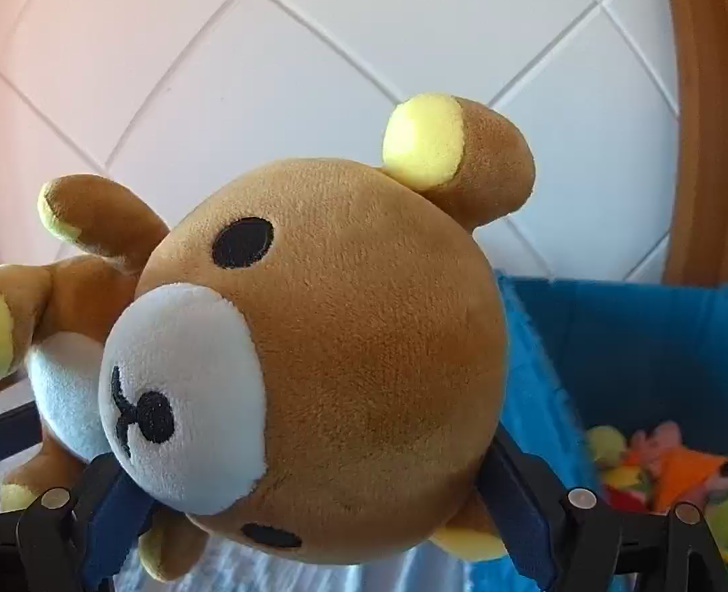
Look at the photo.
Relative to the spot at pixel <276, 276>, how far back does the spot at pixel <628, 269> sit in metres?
0.60
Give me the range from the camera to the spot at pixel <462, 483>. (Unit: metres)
0.09
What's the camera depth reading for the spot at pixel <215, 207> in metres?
0.08
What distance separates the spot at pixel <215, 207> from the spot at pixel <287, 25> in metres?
0.60
